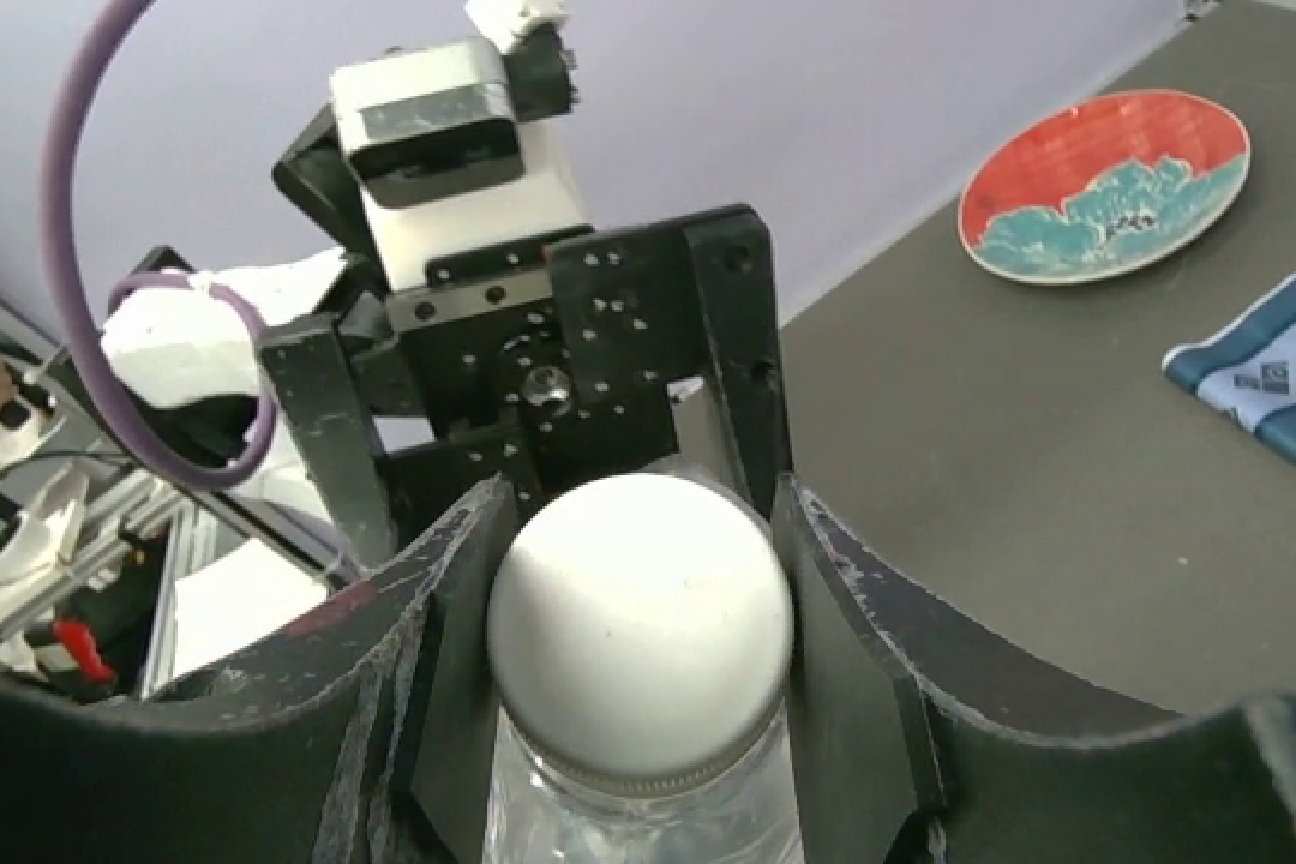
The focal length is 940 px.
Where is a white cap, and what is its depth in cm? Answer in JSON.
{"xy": [639, 610], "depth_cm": 11.6}
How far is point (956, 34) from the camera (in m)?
0.85
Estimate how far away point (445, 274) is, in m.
0.26
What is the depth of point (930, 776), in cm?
6.7
